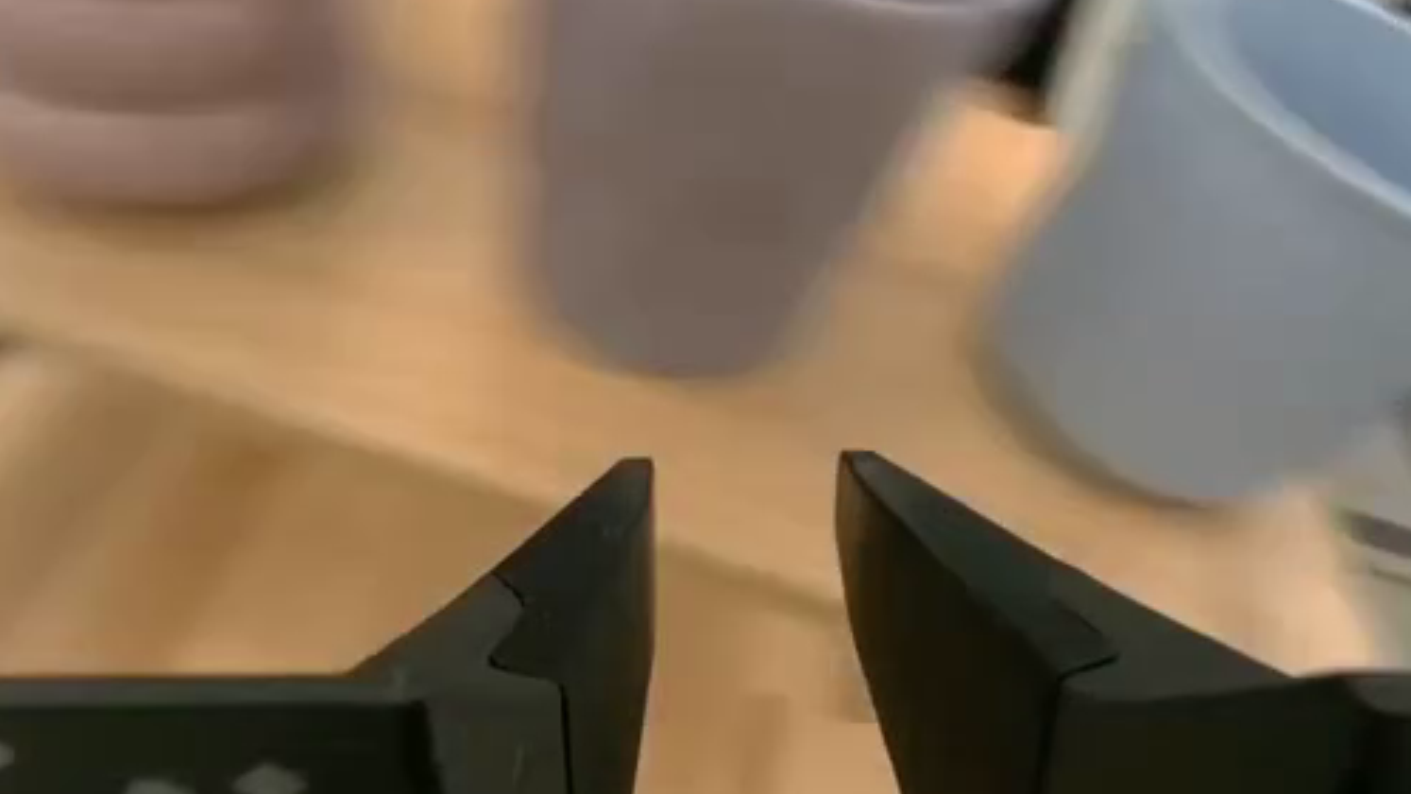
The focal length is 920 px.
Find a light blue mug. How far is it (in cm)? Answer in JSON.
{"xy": [1287, 253], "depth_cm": 15.0}
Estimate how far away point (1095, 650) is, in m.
0.06
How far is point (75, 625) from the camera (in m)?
0.27
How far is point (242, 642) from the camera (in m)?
0.28
